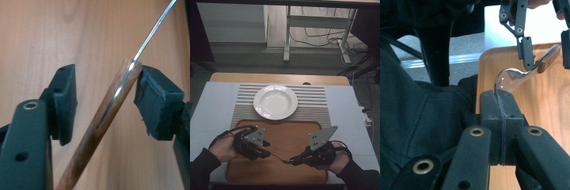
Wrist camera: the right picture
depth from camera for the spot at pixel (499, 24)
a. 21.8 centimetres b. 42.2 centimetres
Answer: b. 42.2 centimetres
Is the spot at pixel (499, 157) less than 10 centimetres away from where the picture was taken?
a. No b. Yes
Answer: b. Yes
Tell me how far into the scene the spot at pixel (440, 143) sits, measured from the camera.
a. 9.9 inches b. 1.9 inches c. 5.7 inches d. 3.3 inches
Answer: a. 9.9 inches
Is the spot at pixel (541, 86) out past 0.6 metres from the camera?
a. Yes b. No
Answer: b. No
